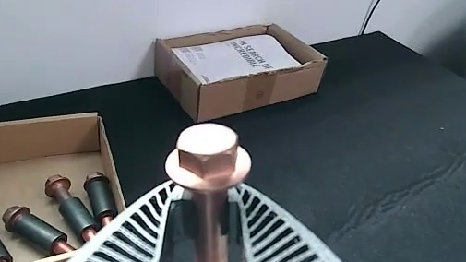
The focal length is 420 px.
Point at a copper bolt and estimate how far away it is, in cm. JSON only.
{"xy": [208, 163], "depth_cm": 11.1}
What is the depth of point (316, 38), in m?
0.702
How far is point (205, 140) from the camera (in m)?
0.116
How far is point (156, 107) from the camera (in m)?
0.496
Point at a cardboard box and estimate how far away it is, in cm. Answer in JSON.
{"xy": [238, 94], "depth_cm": 49.5}
